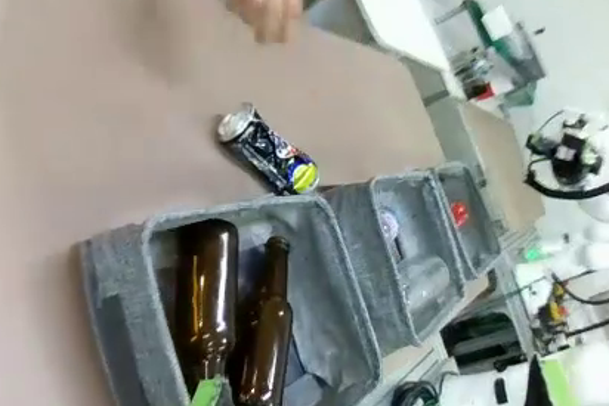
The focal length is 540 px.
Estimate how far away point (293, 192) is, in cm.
64.7
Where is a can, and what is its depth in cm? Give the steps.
Pixel: (250, 139)
Endpoints: (255, 168), (281, 139)
Size in pixels = sqrt((281 - 255)^2 + (168 - 139)^2) = 39 px
True size: about 4.6 cm
Distance from the camera = focal length * true size / size in pixels = 540 * 4.6 / 39 = 63.7 cm
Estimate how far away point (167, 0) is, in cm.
61.1
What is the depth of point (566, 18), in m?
3.152
